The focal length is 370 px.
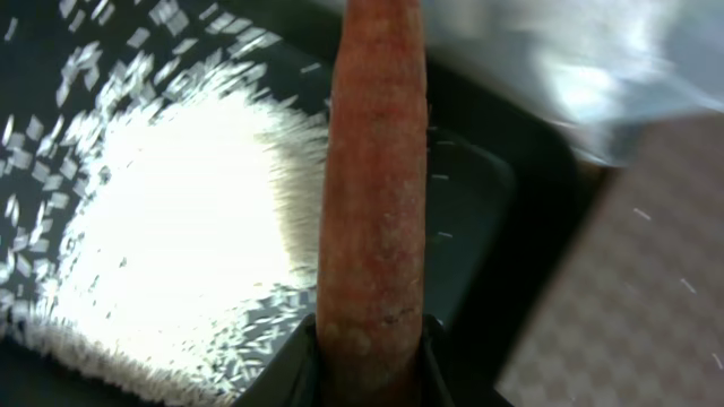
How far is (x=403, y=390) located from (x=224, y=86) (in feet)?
0.479

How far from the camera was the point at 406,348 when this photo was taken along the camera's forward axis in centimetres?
7.4

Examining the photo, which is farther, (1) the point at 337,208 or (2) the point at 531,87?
(2) the point at 531,87

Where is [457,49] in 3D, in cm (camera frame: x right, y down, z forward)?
(4.2, -7.1, 16.7)

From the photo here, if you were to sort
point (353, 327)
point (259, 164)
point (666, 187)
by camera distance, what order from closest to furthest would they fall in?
1. point (353, 327)
2. point (259, 164)
3. point (666, 187)

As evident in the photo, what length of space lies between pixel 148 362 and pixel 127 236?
0.188 ft

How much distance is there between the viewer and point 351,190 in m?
0.074

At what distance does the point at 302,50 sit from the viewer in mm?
165

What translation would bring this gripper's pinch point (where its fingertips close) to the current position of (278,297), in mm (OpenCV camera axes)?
(-39, 10, 75)

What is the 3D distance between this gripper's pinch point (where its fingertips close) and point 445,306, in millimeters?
94

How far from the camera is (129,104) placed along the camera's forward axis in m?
0.160

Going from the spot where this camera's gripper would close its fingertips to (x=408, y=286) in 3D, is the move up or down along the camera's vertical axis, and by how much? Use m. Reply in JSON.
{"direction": "up", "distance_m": 0.017}

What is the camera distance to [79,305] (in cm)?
16.0

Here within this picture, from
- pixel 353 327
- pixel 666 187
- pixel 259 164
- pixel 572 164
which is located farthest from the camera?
pixel 666 187

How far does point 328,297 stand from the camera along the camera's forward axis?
7.5 centimetres

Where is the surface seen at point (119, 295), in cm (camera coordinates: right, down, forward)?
(-10.9, 4.1, 16.2)

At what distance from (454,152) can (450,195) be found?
0.068ft

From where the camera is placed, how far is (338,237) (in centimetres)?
7.4

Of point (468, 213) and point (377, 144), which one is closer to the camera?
point (377, 144)

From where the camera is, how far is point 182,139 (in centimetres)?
16.3

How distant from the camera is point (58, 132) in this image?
157mm

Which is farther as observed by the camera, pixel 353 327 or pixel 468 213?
pixel 468 213

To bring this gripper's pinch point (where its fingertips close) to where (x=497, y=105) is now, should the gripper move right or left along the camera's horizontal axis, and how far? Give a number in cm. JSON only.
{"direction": "right", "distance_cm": 5.3}

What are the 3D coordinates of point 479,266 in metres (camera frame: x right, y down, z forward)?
(0.056, 0.030, 0.179)

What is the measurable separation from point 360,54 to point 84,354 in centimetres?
17.7

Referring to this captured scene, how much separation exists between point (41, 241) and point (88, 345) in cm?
5.0

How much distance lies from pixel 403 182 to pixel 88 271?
15.9 cm
